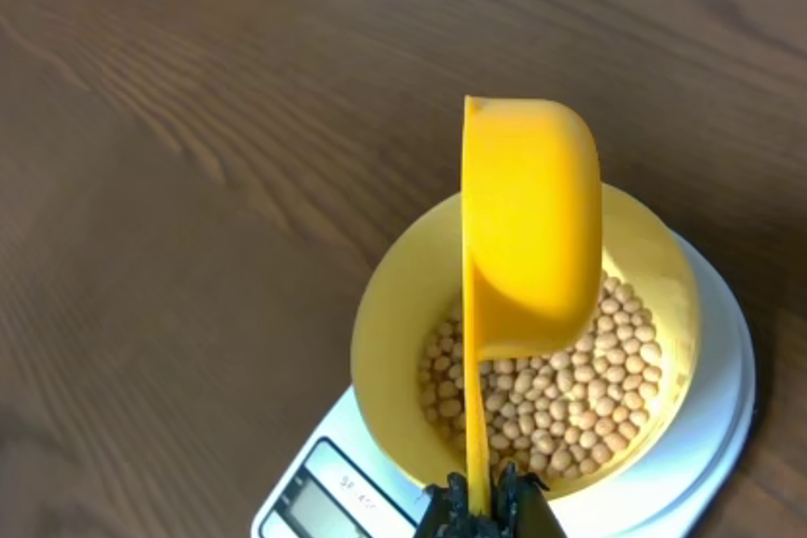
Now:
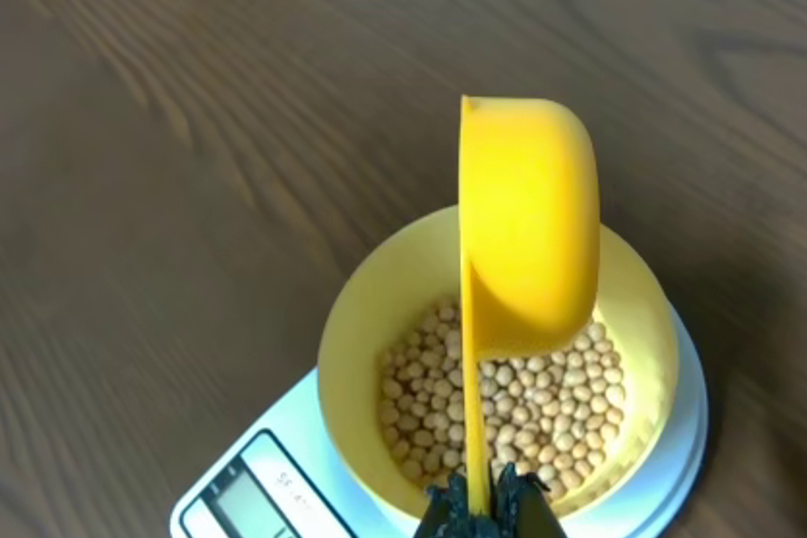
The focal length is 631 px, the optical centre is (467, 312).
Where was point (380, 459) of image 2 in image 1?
[428, 448]
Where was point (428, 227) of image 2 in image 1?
[443, 220]
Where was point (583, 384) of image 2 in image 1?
[615, 346]
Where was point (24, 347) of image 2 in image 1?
[105, 394]
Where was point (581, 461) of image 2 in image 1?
[624, 423]
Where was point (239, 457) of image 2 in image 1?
[303, 467]
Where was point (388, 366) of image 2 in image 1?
[423, 359]
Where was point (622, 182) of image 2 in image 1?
[638, 140]
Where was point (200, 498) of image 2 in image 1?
[274, 510]
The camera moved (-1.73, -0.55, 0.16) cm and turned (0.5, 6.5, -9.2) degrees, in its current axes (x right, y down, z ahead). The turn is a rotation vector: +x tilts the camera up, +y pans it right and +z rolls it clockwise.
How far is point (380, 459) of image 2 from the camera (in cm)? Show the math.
In image 1: (428, 448)
Lens distortion: small
With the camera's turn undone = (428, 448) rotated by (-0.5, -6.5, 9.2) degrees = (333, 442)
Disparity in x = 333 − 380 = -47 px
Pixels from centre = 333 − 467 = -134 px
Depth = (focal length × move right − pixels from centre × move ahead) ÷ disparity = (631 × (-1.73) − (-134) × 0.16) ÷ (-47) = (-1091.63 − (-21.44)) ÷ (-47) = -1070.19 ÷ (-47) = 22.8 cm
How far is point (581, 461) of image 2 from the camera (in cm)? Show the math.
In image 1: (624, 423)
Lens distortion: small
With the camera's turn undone = (624, 423) rotated by (-0.5, -6.5, 9.2) degrees = (531, 444)
Disparity in x = 531 − 581 = -50 px
Pixels from centre = 531 − 467 = 64 px
Depth = (focal length × move right − pixels from centre × move ahead) ÷ disparity = (631 × (-1.73) − 64 × 0.16) ÷ (-50) = (-1091.63 − 10.24) ÷ (-50) = -1101.87 ÷ (-50) = 22.0 cm
